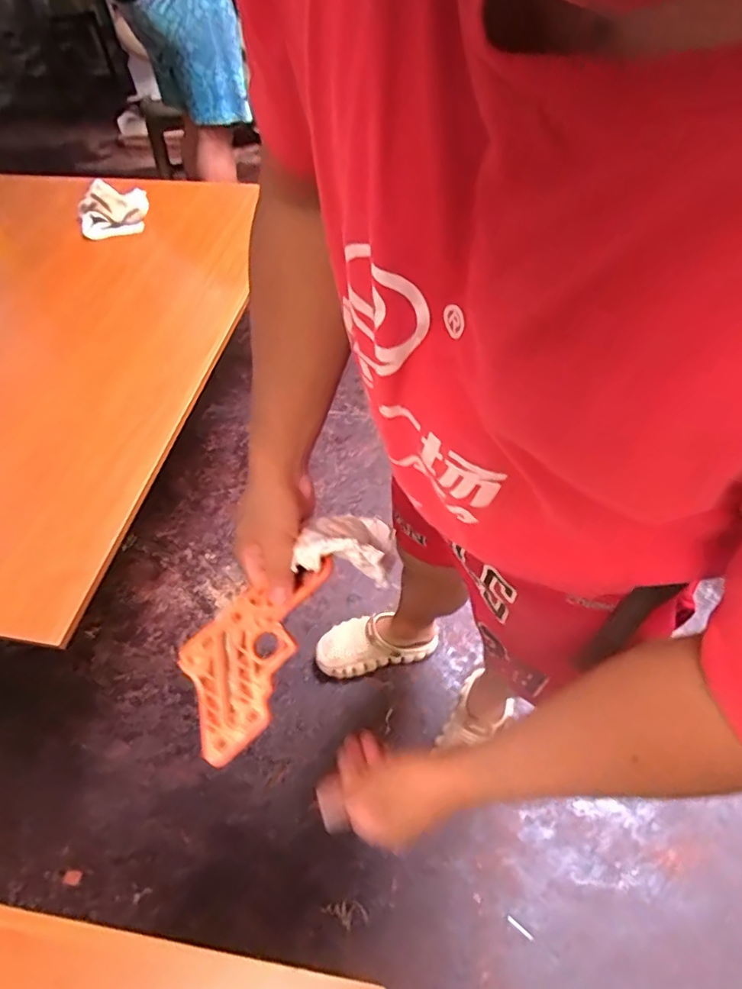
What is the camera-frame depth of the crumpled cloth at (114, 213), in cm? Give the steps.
Opposite edges: (78, 208), (149, 208)
Actual span across the line of sight ≈ 19.0 cm
Apparent span = 149 - 78 = 71 px
Focal length ≈ 540 px
Distance from the camera = focal length * actual span / apparent span = 540 * 19.0 / 71 = 144.5 cm
